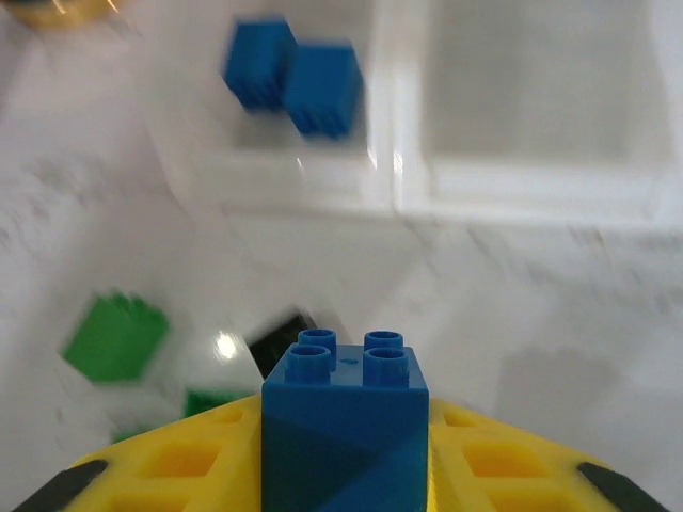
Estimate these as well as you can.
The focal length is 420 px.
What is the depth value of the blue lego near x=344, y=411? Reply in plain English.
The depth is 7.5 centimeters.

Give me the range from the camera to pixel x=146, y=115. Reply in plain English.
28.5 centimeters.

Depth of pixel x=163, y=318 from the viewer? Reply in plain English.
24.2 centimeters.

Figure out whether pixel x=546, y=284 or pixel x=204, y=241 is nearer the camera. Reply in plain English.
That's pixel x=546, y=284.

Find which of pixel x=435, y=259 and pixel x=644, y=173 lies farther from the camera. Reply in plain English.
Pixel x=435, y=259 is more distant.

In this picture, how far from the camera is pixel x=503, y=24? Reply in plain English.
The camera is 23.9 centimeters from pixel x=503, y=24.

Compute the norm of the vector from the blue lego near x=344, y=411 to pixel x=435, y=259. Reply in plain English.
Estimated: 15.6 centimeters.

